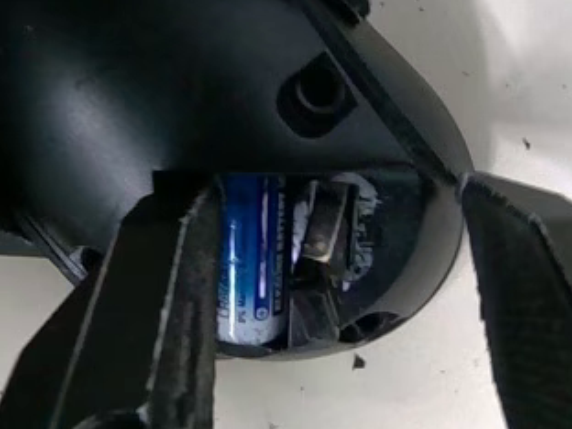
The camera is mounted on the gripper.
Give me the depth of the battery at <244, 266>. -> 104 millimetres
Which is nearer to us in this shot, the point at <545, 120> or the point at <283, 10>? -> the point at <283, 10>
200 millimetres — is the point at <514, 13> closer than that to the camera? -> yep
